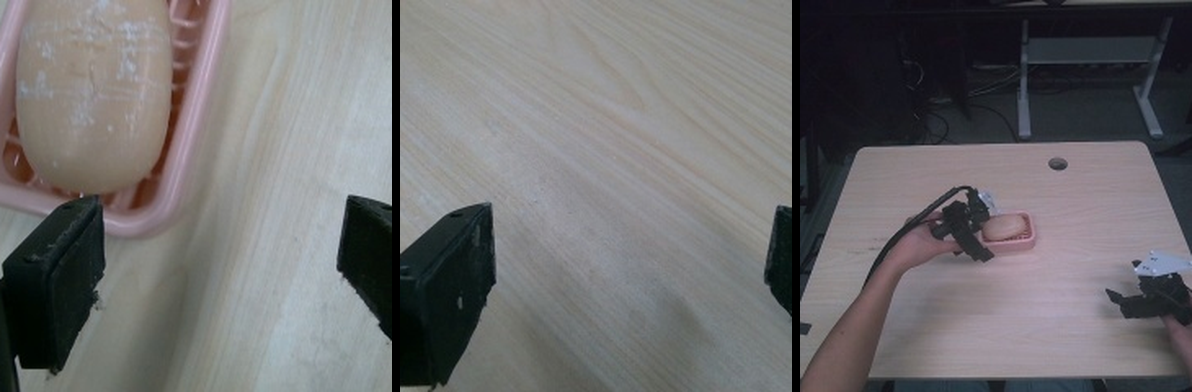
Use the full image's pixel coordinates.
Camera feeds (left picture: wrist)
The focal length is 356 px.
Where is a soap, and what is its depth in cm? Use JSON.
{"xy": [90, 90], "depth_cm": 12.1}
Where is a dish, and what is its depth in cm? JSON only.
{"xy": [150, 214], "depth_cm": 13.0}
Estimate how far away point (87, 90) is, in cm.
12.1
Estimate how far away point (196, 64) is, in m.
0.136
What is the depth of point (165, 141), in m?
0.139
